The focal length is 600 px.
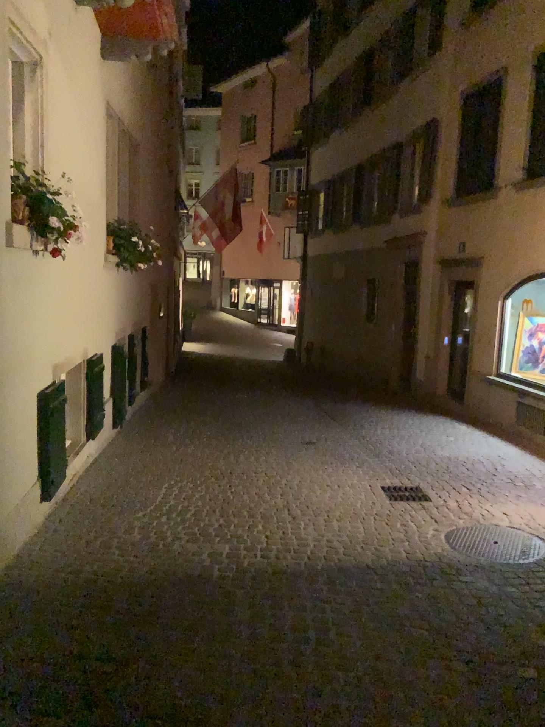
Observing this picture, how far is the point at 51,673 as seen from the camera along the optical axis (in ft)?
8.66

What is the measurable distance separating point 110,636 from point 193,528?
4.96ft

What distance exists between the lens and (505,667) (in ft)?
9.31

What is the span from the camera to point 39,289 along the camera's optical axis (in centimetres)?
407

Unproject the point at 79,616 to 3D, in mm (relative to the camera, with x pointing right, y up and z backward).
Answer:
(-988, -1342, -3111)

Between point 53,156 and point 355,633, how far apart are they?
3.66m

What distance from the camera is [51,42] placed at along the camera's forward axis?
4.37 metres

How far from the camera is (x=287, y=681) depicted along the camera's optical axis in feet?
8.68

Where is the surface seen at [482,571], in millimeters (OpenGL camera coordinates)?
(1376, -1403, -3938)

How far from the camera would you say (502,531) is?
4.64 metres

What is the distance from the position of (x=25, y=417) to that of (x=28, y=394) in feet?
0.50

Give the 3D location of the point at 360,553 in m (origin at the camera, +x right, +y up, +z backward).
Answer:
(0.61, -1.35, -4.12)

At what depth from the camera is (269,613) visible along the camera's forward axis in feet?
10.7

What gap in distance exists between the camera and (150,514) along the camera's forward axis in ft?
15.2

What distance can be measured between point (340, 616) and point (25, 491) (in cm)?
215

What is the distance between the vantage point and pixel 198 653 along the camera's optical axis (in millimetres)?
2836
